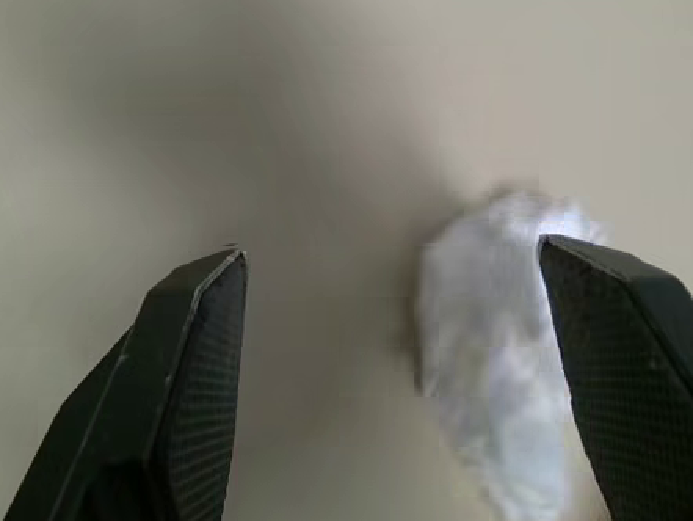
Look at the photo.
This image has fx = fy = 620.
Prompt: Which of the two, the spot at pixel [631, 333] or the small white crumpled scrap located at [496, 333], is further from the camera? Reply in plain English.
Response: I'd go with the small white crumpled scrap located at [496, 333].

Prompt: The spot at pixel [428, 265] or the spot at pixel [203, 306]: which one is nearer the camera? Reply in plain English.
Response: The spot at pixel [203, 306], it seems.

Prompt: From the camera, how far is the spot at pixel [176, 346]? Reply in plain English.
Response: Around 6.9 centimetres.

